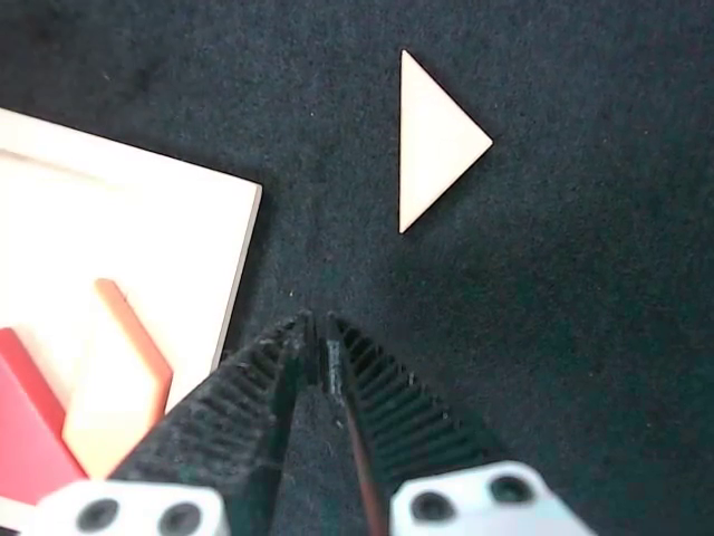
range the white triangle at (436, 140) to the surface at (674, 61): 7 cm
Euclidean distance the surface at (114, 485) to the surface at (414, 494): 5 cm
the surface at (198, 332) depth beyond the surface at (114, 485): 7 cm
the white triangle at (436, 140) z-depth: 14 cm
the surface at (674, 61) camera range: 14 cm
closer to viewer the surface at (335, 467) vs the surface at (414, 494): the surface at (414, 494)
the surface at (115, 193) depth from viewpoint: 15 cm
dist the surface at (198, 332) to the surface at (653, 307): 13 cm
